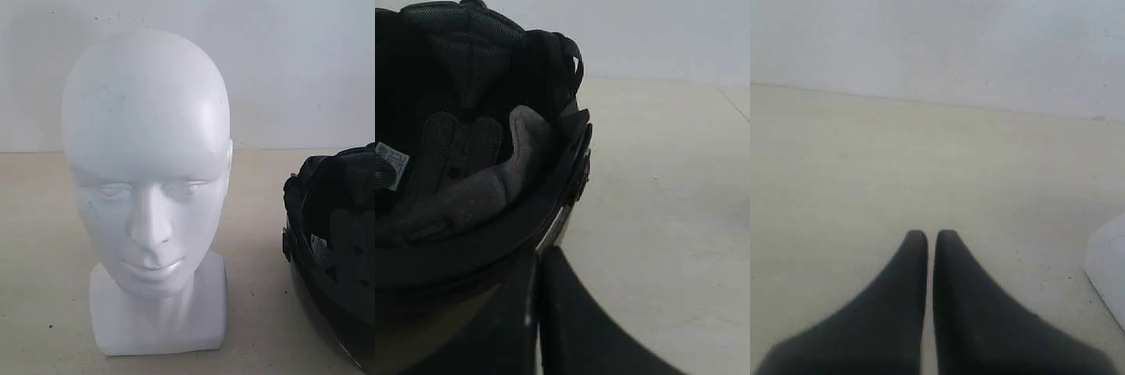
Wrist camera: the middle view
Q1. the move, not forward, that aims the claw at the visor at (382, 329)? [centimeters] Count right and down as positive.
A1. [-11.0, 12.4]

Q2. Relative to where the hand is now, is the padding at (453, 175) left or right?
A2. left

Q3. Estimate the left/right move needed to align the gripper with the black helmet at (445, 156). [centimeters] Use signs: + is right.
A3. -9.1

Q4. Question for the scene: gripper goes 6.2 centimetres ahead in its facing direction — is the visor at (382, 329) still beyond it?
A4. Yes

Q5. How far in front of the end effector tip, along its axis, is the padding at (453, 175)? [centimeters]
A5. 23.4

